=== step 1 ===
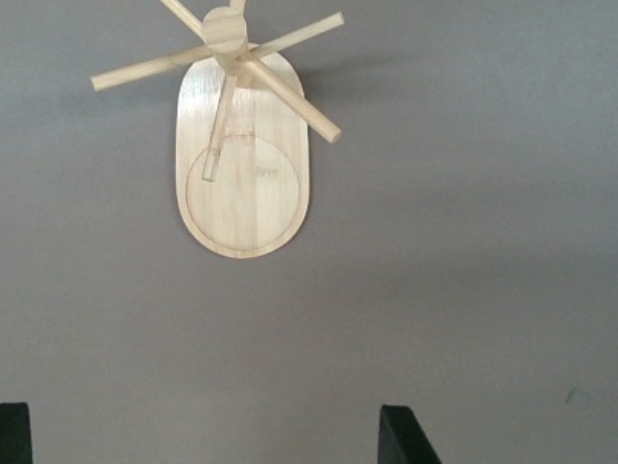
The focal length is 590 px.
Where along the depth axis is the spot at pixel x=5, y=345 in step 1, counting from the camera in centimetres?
approximately 62.7 centimeters
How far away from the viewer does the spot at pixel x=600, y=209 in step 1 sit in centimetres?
approximately 65.4 centimeters
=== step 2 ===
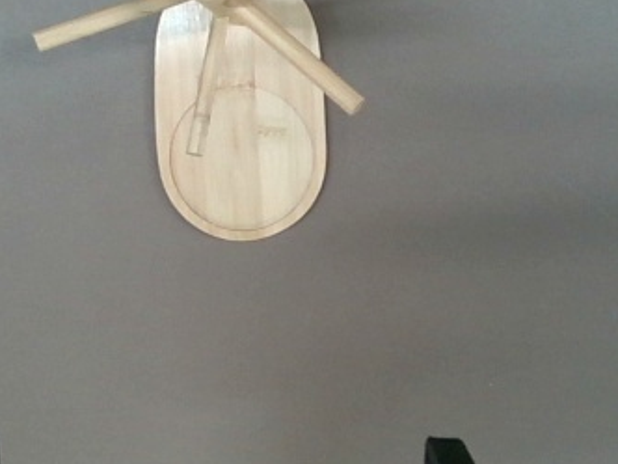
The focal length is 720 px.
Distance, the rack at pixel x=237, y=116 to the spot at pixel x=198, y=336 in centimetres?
approximately 19.6 centimeters
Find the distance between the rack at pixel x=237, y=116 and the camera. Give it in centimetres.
approximately 57.8 centimeters
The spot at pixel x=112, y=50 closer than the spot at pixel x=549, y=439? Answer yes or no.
yes
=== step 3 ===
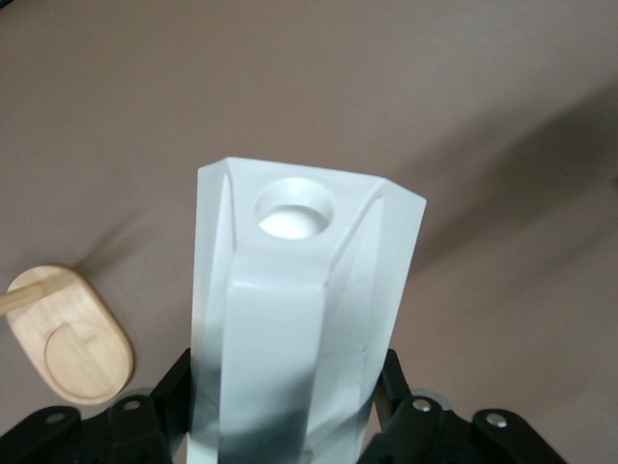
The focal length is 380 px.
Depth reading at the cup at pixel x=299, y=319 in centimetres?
approximately 9.4 centimeters
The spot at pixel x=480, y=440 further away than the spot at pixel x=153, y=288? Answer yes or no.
no
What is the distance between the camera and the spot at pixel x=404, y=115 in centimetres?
approximately 47.6 centimeters
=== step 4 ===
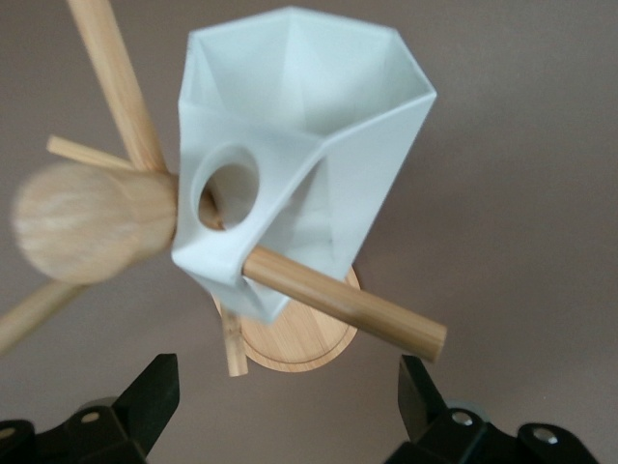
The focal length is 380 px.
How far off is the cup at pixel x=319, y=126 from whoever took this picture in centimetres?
approximately 16.9 centimeters
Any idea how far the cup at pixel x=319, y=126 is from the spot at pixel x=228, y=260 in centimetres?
approximately 9.3 centimeters
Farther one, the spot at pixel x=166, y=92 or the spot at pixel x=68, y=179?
the spot at pixel x=166, y=92
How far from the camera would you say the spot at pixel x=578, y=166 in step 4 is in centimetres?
approximately 37.8 centimeters
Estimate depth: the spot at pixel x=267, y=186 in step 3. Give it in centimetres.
approximately 10.8 centimeters
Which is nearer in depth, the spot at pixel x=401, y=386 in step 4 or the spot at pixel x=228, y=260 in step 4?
the spot at pixel x=228, y=260 in step 4
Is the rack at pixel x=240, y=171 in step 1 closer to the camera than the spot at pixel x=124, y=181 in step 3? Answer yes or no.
no
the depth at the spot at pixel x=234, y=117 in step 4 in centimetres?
approximately 10.7 centimeters
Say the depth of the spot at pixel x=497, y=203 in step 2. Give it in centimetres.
approximately 61.8 centimeters
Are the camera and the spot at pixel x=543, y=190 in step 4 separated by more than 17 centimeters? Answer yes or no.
yes
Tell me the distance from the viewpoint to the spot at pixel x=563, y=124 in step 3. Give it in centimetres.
approximately 46.6 centimeters
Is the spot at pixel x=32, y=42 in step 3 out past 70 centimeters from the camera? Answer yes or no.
no
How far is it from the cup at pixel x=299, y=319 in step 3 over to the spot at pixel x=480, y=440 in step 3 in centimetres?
approximately 6.2 centimeters
